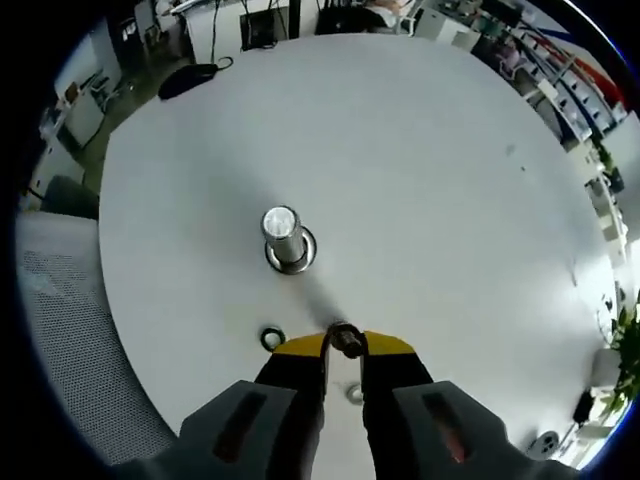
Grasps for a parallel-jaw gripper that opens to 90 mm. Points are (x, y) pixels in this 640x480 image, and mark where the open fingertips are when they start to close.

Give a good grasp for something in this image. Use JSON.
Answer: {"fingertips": [[254, 252], [318, 231]]}

